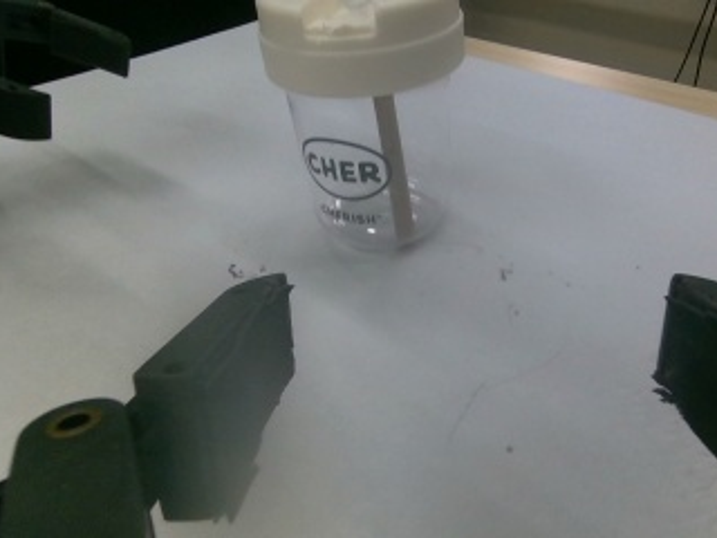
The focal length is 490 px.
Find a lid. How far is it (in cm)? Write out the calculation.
Pixel: (343, 48)
Endpoints: (263, 49), (462, 49)
Apparent size = 462 - 263 = 199 px
True size ≈ 7.5 cm
Distance = focal length × true size / apparent size = 490 × 7.5 / 199 = 18.5 cm
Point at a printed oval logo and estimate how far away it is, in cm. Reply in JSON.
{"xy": [348, 169], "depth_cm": 20.5}
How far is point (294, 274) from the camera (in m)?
0.236
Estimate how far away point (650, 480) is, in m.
0.155
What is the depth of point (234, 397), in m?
0.072
